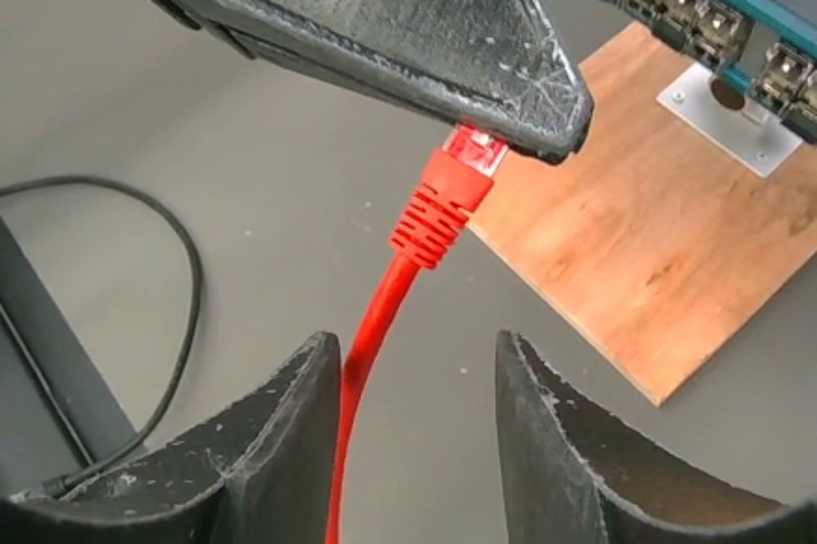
Scanning this image left to right, as in English, would you reach the wooden board located at (653, 240) after or before the centre?
A: before
B: after
B: after

If air were blown at the wooden board located at (653, 240) from the photo's middle outward, which way would the wooden board located at (653, 240) be pushed, left or right?
A: right
B: left
A: right

